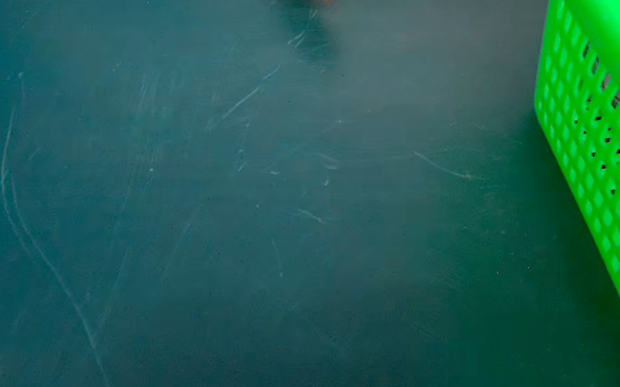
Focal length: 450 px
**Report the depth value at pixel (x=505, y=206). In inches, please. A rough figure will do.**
Estimated at 7 in.

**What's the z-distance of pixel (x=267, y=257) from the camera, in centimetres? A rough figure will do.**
I'd say 19 cm.

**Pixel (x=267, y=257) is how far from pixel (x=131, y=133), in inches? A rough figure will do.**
Estimated: 4 in.

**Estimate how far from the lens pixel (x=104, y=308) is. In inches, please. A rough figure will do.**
Estimated at 7 in.

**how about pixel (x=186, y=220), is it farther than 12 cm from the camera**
yes

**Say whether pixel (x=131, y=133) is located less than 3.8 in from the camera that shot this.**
no

